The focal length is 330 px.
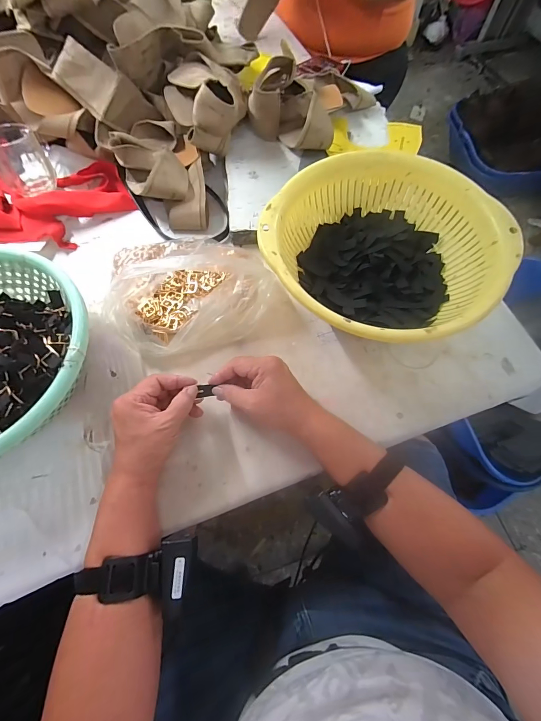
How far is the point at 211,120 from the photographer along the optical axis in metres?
0.50

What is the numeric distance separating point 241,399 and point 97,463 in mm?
195

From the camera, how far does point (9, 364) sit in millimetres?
349

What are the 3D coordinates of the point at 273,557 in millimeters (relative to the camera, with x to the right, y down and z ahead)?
(8, 537, 909)

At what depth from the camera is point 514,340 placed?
44.0cm

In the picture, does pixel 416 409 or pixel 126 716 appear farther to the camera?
pixel 416 409

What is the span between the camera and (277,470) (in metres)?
0.39

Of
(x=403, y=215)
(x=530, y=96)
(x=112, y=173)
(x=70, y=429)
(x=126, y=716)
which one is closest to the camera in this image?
(x=126, y=716)

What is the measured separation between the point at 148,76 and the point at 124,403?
0.54 metres

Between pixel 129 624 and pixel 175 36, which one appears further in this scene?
pixel 175 36

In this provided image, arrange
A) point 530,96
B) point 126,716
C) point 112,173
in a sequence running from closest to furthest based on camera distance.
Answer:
point 126,716 < point 112,173 < point 530,96

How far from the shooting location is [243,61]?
0.64 m

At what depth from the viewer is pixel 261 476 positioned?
39.1cm

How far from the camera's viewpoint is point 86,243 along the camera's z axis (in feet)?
1.74

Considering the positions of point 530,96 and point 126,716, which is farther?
point 530,96

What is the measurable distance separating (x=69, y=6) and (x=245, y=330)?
52.2 centimetres

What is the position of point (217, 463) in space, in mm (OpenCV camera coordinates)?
(-63, 123, 395)

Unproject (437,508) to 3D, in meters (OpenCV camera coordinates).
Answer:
(0.158, 0.140, 0.315)

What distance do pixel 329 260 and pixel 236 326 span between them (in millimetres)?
160

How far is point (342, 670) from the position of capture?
29.7 centimetres

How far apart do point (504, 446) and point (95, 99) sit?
983 mm

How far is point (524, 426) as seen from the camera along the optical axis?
0.68 metres

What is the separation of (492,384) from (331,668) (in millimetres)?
366
